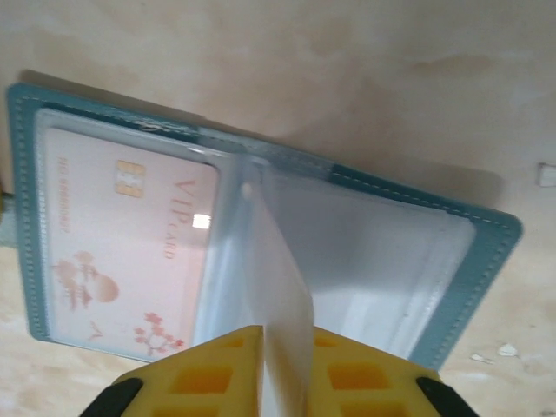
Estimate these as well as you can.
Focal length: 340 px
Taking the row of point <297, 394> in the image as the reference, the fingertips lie above it.
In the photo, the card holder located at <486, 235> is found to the right of the gripper.
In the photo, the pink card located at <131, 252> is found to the left of the gripper.
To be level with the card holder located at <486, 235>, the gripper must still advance 1.0 in.
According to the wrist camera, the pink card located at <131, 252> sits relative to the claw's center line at 0.3 in up.
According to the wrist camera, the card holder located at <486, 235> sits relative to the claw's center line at 0.7 in up.
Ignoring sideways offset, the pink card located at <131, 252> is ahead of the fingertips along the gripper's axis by 1.2 in.
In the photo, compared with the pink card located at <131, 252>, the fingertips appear lower.
